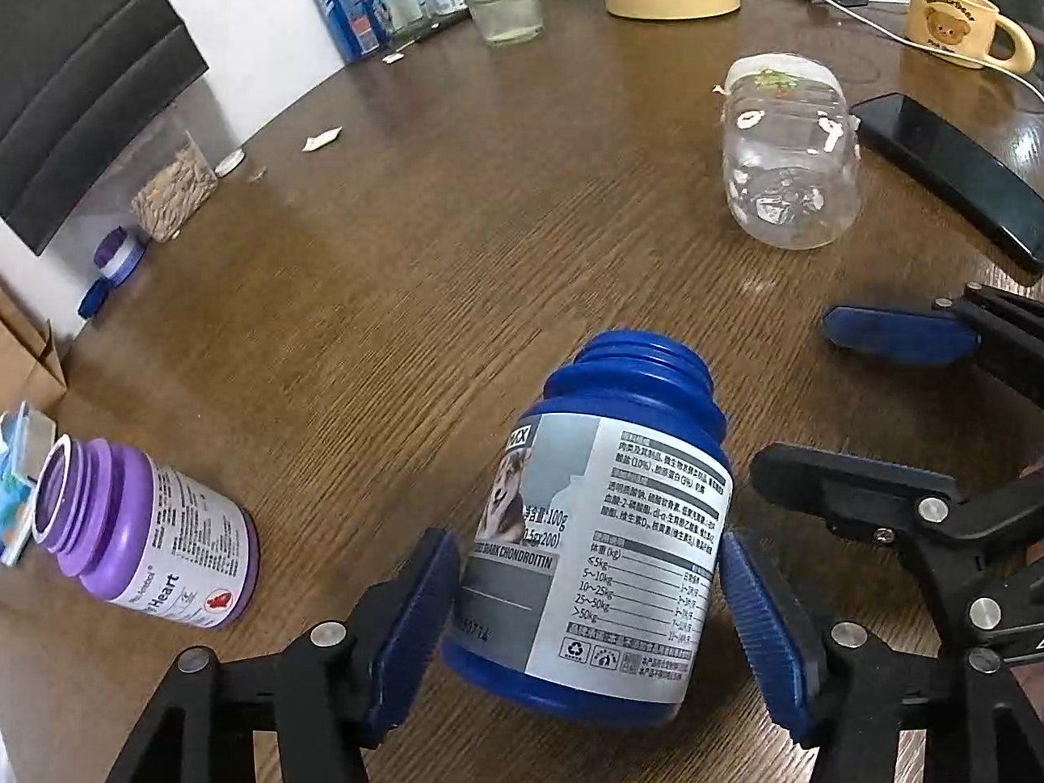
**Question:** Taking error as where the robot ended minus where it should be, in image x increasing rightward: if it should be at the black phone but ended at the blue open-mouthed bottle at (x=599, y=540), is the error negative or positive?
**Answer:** Negative.

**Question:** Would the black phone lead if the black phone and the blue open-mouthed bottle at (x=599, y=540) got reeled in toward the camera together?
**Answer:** No.

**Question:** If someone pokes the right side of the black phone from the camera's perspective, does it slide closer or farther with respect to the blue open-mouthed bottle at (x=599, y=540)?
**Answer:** Closer.

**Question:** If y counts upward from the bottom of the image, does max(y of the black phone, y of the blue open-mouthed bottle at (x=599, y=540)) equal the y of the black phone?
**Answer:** Yes.

